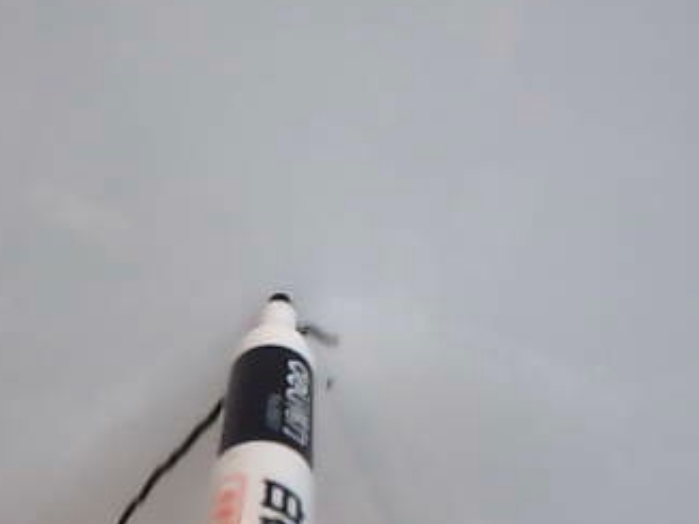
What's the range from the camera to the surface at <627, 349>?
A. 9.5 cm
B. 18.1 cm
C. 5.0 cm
B. 18.1 cm
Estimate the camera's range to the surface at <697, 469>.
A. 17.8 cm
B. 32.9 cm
A. 17.8 cm
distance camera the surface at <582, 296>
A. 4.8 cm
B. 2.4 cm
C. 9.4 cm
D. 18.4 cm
D. 18.4 cm
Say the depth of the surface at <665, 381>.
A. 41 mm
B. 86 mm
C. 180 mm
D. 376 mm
C. 180 mm
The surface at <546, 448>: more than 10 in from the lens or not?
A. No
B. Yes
A. No
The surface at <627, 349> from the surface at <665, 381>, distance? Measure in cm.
0.9 cm
